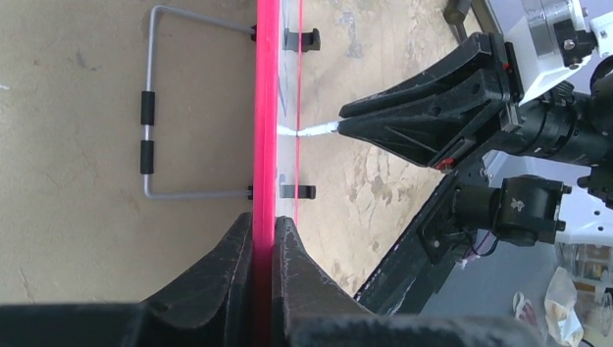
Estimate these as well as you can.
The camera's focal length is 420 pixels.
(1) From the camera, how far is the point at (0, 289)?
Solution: Approximately 0.267 m.
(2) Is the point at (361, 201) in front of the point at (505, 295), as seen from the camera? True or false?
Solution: True.
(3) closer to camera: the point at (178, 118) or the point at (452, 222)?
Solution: The point at (178, 118).
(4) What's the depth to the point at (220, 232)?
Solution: Approximately 0.378 m.
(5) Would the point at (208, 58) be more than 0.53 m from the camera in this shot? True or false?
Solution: False.
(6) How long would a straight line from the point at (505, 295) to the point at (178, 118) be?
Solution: Approximately 0.704 m.
